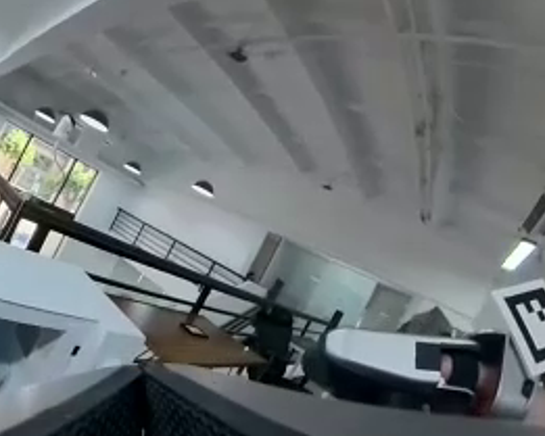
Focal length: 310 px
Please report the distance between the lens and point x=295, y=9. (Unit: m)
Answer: 2.832m from the camera.
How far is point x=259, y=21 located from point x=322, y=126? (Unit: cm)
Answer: Somewhere around 191.1cm.
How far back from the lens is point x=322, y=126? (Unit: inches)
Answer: Approximately 184.5in.
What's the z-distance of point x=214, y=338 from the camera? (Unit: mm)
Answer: Its depth is about 1816mm.
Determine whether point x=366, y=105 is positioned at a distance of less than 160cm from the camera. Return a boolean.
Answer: false
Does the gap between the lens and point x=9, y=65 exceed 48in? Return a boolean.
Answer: true
